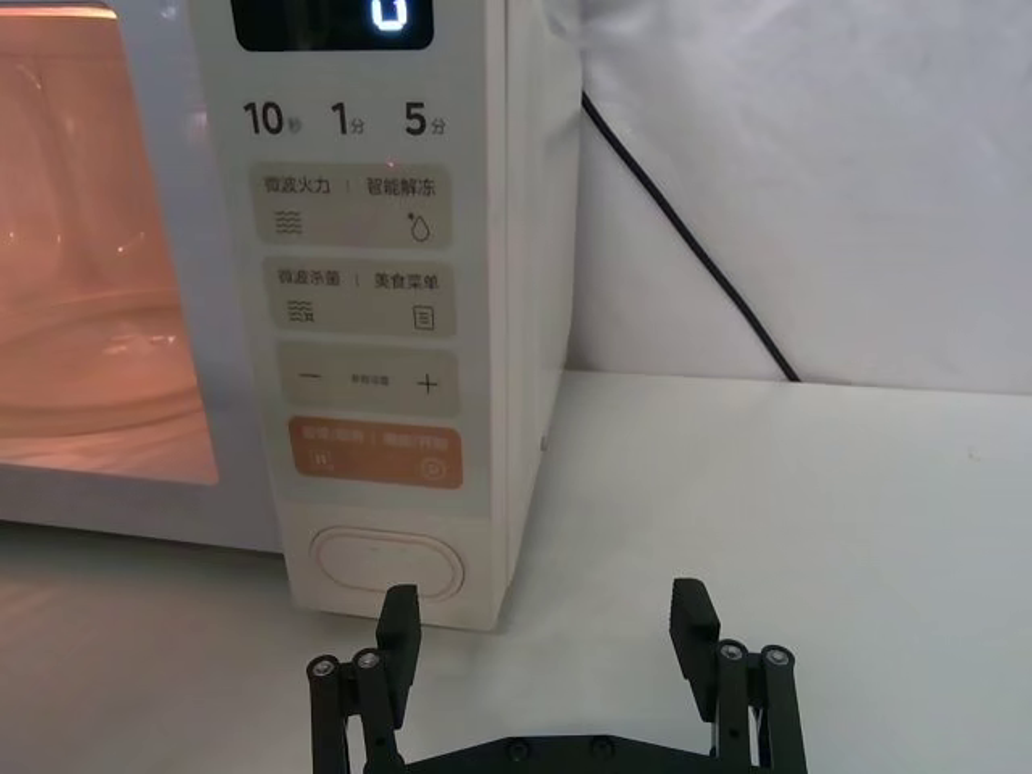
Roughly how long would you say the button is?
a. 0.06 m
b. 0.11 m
a

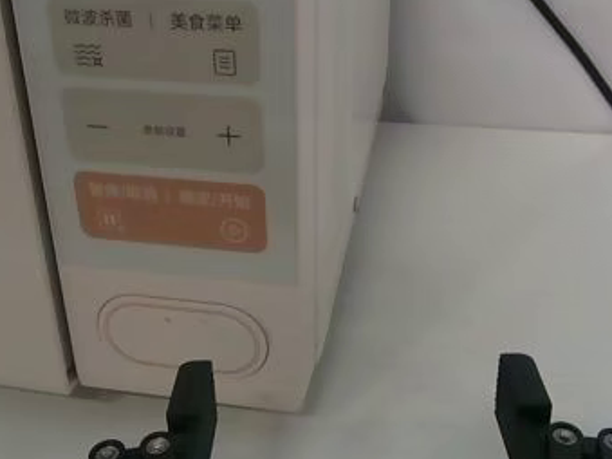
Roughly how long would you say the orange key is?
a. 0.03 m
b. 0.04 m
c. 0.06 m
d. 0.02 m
c

